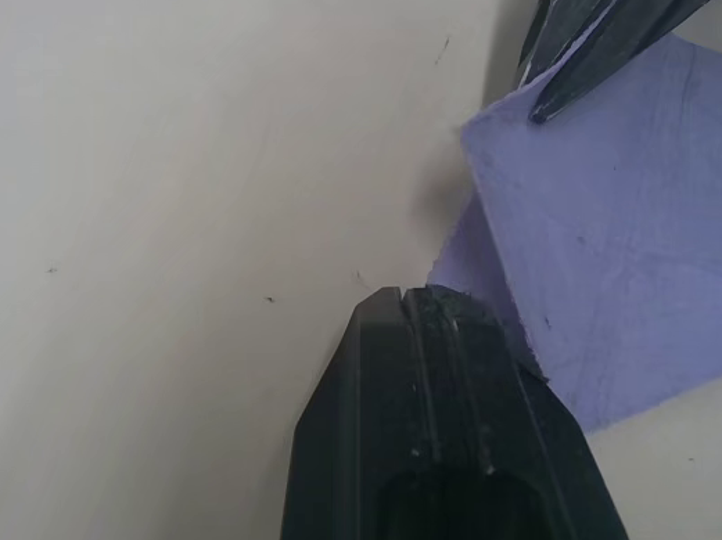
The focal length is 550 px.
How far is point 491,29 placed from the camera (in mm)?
133

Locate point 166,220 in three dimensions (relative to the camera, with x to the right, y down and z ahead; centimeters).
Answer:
(-3.9, -1.0, 11.1)

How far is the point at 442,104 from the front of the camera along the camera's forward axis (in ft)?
0.403

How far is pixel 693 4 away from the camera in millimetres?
97

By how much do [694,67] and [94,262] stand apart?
13.6 centimetres

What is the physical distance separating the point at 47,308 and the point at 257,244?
0.040 m

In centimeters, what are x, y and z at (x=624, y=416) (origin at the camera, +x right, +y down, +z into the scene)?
(4.4, 2.4, 9.0)

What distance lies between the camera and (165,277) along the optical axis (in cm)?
10.5

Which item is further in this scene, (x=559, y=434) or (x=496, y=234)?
(x=496, y=234)

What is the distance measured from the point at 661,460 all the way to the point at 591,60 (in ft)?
0.229

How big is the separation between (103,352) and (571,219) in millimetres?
88

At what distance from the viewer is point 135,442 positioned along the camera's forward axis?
0.092m

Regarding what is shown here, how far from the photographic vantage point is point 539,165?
10.2 cm

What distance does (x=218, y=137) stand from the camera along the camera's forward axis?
0.393ft

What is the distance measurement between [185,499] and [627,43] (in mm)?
107

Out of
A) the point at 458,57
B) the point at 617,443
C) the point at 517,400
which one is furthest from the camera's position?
the point at 458,57

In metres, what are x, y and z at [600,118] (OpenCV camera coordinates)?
(0.049, -0.031, 0.108)

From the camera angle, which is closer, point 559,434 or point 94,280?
point 559,434

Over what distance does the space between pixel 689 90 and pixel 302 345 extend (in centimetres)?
10.0

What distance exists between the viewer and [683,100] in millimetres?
115

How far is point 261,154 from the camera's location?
11.8cm

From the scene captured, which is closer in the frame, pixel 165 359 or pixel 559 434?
pixel 559 434

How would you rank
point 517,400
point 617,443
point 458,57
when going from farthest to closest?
point 458,57 → point 617,443 → point 517,400
